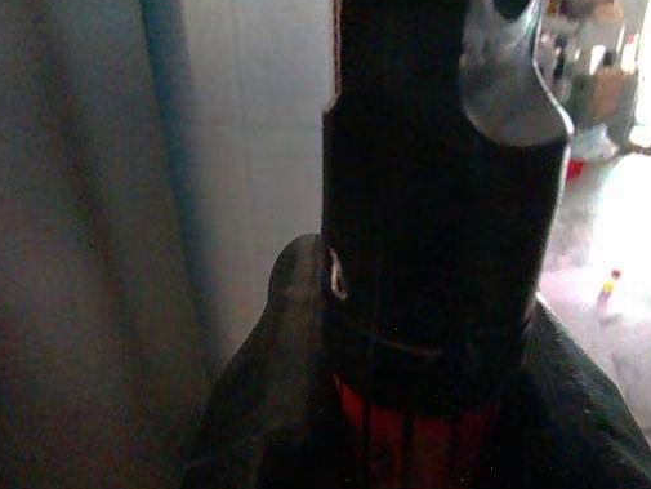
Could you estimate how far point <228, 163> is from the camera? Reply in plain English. From where the picture was taken, point <228, 163> is about 90.6 cm away.
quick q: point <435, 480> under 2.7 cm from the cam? no
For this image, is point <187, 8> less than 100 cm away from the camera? yes
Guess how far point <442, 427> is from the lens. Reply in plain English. The distance from the camera to point <442, 427> is 6.0 cm.
